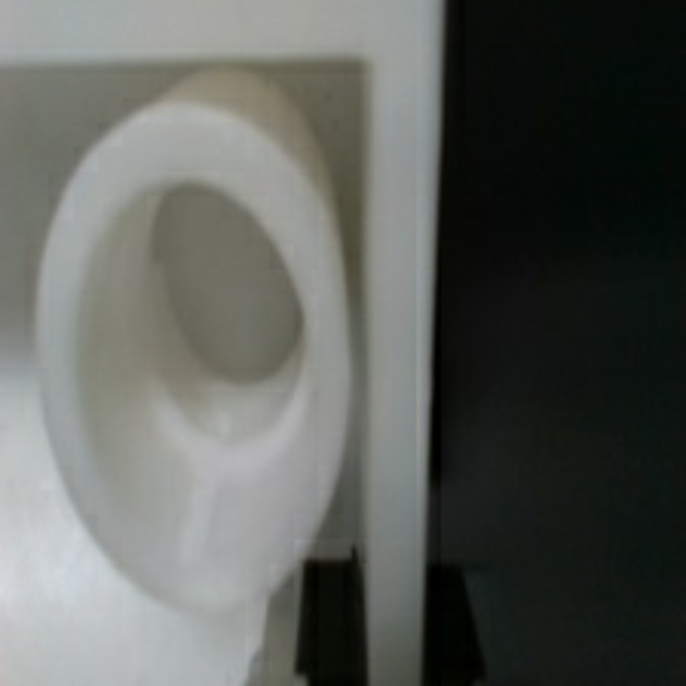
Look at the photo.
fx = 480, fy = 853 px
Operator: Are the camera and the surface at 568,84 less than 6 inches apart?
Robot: yep
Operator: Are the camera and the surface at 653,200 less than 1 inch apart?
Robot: nope
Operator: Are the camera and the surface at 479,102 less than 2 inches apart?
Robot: nope
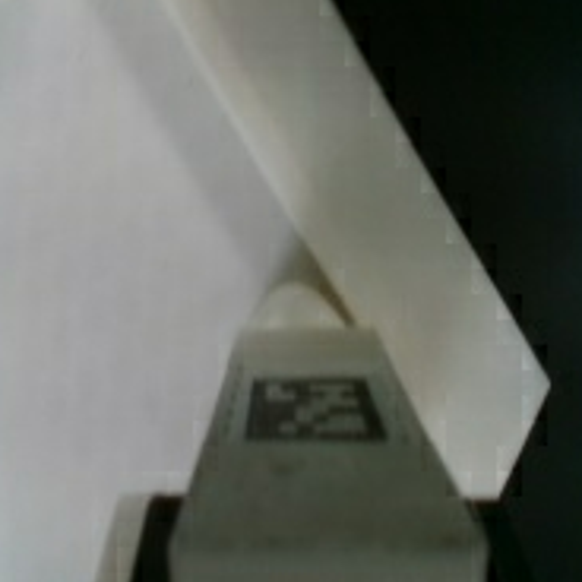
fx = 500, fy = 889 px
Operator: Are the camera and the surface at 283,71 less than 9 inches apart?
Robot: yep
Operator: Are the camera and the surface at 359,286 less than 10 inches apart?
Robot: yep
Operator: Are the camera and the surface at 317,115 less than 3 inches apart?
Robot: nope
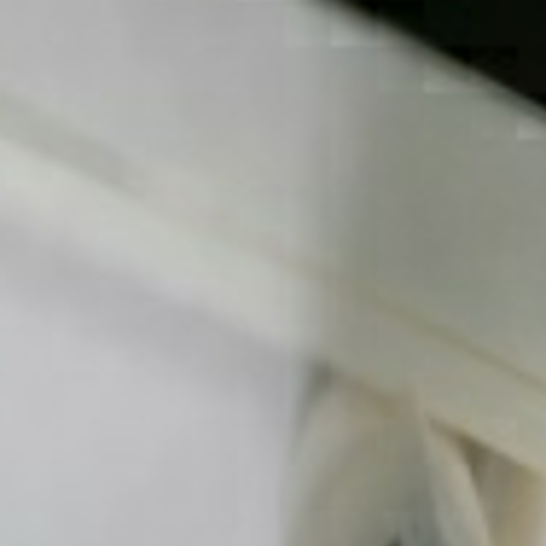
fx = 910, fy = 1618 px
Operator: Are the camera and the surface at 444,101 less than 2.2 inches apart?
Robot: nope
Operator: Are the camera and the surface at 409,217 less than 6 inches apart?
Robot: yep
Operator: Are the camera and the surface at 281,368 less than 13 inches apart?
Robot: yep
